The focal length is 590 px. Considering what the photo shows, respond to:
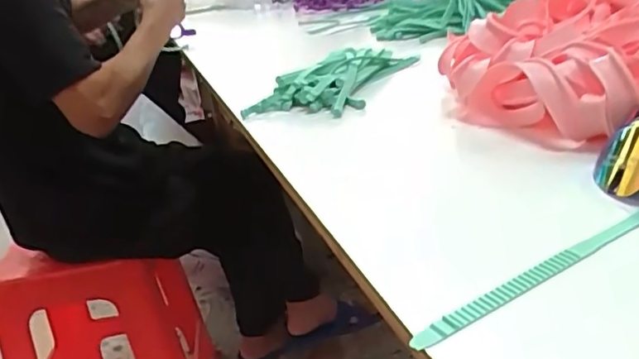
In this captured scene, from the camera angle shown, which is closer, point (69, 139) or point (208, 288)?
point (69, 139)

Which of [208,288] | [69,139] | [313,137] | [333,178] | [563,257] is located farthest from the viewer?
[208,288]

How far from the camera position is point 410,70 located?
2.810ft

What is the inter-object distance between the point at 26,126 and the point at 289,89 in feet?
1.649

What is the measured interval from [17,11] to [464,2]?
0.704 meters

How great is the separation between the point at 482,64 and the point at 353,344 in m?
0.969

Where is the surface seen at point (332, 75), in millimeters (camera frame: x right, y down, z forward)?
(16, -131, 746)

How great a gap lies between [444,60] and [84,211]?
69.6 cm

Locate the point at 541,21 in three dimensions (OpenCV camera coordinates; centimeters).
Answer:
(25.1, -17.8, 66.9)

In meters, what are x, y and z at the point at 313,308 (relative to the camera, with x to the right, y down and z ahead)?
(-0.014, 0.295, 1.349)

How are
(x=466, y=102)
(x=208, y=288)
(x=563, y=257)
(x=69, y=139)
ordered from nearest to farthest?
(x=563, y=257)
(x=466, y=102)
(x=69, y=139)
(x=208, y=288)

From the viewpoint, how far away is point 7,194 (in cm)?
101.0

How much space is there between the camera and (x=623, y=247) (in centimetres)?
38.8

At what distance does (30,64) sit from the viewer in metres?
0.786

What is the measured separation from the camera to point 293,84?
72.9 centimetres

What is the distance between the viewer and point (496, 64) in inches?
23.20

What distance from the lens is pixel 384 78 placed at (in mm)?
820

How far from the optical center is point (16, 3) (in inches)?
29.00

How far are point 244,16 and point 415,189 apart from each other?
1031 millimetres

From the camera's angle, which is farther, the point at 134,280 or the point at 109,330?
the point at 109,330

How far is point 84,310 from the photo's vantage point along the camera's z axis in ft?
4.617

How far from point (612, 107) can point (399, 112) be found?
381 mm

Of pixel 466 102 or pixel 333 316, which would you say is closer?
pixel 466 102
